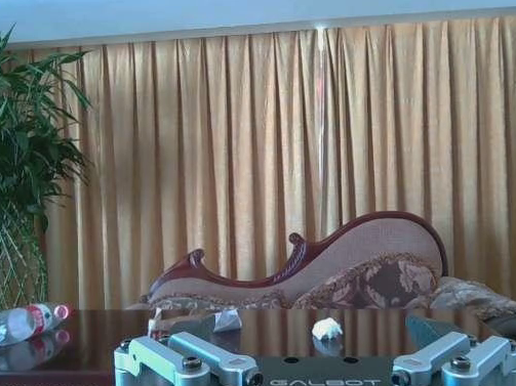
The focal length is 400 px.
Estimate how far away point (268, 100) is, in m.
2.782
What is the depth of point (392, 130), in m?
2.743
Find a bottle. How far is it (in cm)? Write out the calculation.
Position in the image: (25, 323)
Edges: (24, 306), (31, 337)
Apparent size = sqrt((31 - 24)^2 + (337 - 306)^2) = 32 px
Physical size ≈ 6.6 cm
Distance = focal length * physical size / apparent size = 400 * 6.6 / 32 = 82.5 cm
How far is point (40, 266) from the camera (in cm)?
229.1
